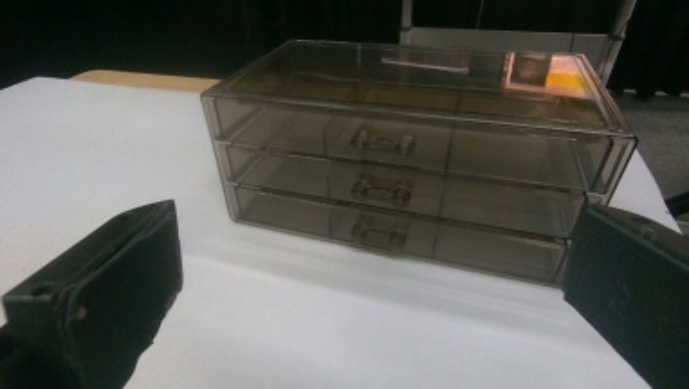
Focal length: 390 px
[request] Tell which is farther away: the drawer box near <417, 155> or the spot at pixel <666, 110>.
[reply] spot at pixel <666, 110>
